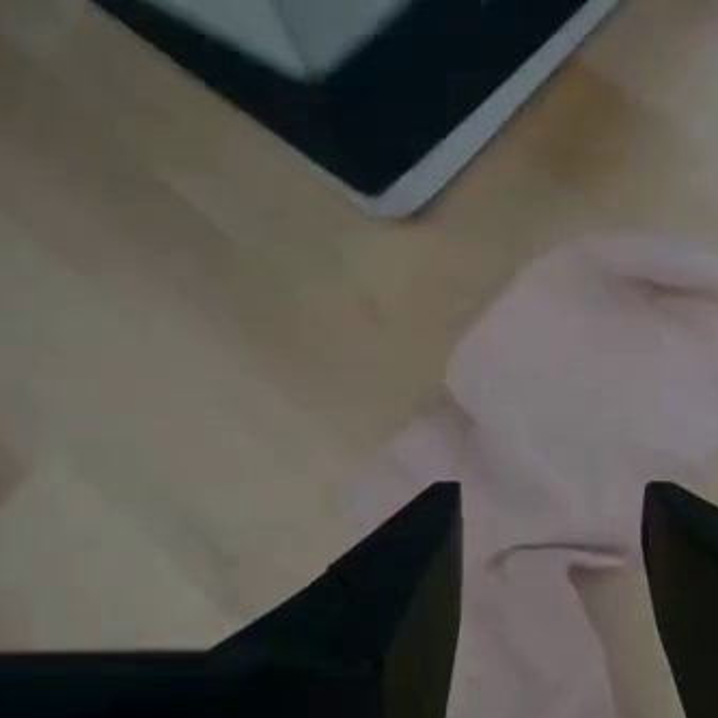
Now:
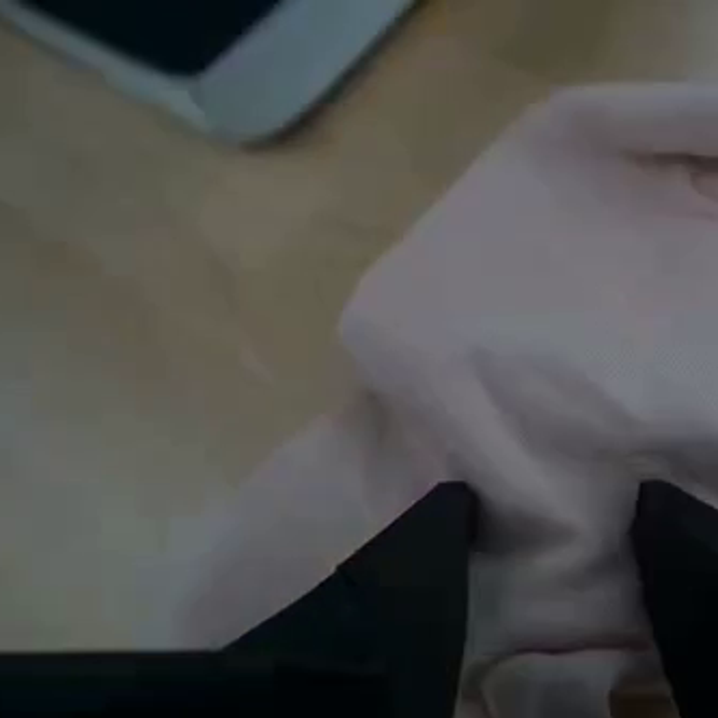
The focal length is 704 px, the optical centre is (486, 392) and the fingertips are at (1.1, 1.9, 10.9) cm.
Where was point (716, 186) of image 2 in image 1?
[662, 304]
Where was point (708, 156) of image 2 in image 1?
[660, 284]
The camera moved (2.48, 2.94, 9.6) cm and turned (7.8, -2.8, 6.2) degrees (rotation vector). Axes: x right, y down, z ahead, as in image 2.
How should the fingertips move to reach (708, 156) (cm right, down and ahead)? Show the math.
Match in image 1: (660, 284)
Lens distortion: small
With the camera's turn undone = (660, 284) rotated by (-7.8, 2.8, -6.2) degrees = (687, 360)
Parallax in y = 360 - 156 = 204 px
Pixels from centre = 360 - 392 = -32 px
Depth = (focal length * move down - pixels from centre * move ahead) / parallax = (704 * 2.94 - (-32) * 9.6) / 204 = (2069.76 - (-307.2)) / 204 = 2376.96 / 204 = 11.7 cm
Right of the camera = (x - centre x) * depth / focal length = (708 - 486) * 11.7 / 704 = 3.7 cm
Down from the camera = (y - centre y) * depth / focal length = (156 - 392) * 11.7 / 704 = -3.9 cm
From the fingertips = (right, down, depth) - fingertips = (3.7, -3.9, 11.7) - (1.1, 1.9, 10.9) = (2.6, -5.8, 0.8) cm
Between the fingers? no
